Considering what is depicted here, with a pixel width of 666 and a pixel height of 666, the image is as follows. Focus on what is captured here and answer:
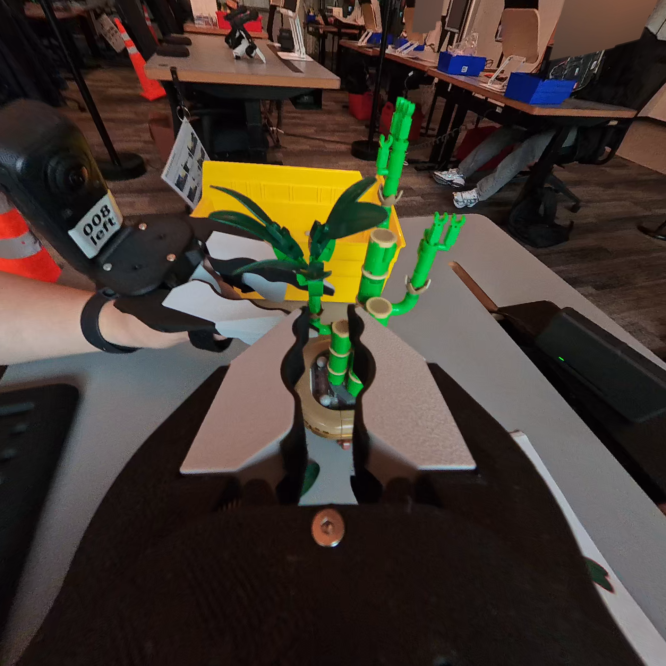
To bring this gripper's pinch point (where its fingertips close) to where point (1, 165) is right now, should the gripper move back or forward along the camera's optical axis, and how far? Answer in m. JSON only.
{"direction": "back", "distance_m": 0.032}

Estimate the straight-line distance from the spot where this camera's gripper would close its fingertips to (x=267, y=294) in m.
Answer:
0.11

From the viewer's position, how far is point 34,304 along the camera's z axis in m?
0.26

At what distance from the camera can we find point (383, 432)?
7.2 centimetres

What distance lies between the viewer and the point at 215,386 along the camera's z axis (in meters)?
0.09

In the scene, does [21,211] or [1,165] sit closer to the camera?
[1,165]

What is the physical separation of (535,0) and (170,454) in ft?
8.01

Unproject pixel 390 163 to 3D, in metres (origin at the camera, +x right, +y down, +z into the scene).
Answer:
(0.030, -0.089, 0.147)

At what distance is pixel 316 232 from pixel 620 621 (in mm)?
331

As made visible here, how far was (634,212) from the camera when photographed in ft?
7.96

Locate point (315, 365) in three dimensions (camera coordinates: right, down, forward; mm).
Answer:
(-17, 31, 269)

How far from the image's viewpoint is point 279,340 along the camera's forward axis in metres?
0.11

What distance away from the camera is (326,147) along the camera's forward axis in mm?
2933

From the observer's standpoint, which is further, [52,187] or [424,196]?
[424,196]

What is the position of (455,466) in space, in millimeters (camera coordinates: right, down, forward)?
(28, 31, 64)

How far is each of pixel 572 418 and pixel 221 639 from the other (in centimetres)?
38.1

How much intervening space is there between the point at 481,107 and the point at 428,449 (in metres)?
2.56

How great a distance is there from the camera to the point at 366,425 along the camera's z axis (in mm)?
73

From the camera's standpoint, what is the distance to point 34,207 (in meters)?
0.14

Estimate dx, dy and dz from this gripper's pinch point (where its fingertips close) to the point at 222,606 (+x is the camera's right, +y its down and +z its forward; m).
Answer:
(-0.015, 0.054, -0.112)

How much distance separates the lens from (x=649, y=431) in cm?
29.8

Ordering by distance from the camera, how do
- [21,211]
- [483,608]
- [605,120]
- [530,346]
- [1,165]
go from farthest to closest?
1. [605,120]
2. [530,346]
3. [21,211]
4. [1,165]
5. [483,608]

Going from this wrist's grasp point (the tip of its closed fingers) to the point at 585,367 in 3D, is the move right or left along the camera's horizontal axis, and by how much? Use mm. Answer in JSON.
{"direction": "right", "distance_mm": 292}

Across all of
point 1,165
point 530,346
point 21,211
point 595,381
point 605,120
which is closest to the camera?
point 1,165

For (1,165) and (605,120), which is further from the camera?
(605,120)

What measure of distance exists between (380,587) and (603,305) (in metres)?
2.15

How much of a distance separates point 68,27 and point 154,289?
7264 millimetres
